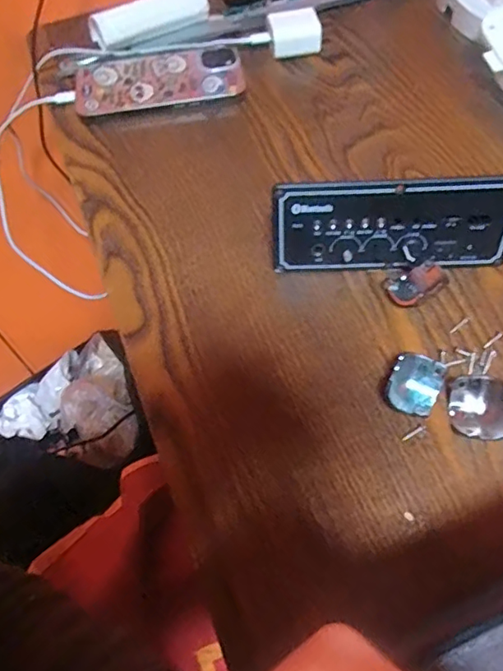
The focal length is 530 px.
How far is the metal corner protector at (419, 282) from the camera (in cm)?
34.0
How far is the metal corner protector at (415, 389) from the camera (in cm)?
30.2
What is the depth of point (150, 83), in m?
0.450
